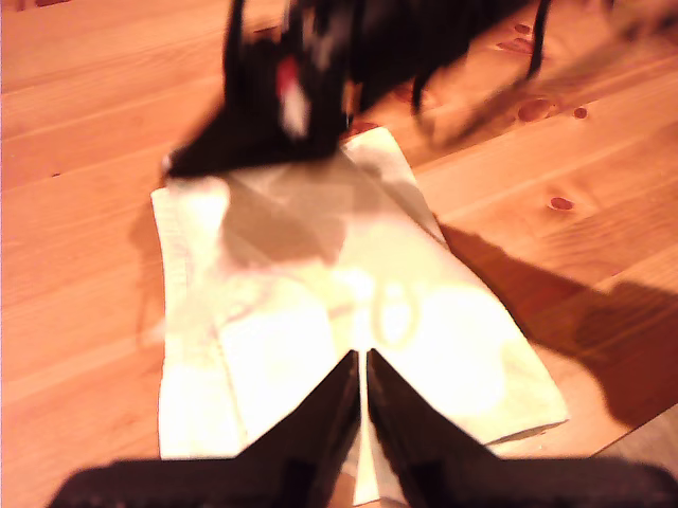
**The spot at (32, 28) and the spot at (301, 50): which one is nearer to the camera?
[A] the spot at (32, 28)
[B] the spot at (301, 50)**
B

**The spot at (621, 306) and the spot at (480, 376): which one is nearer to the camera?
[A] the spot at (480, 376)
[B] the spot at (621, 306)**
A

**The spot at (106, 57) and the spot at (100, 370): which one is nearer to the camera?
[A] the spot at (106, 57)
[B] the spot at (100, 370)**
B

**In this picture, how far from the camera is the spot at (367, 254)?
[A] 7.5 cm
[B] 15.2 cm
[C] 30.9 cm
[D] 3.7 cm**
C

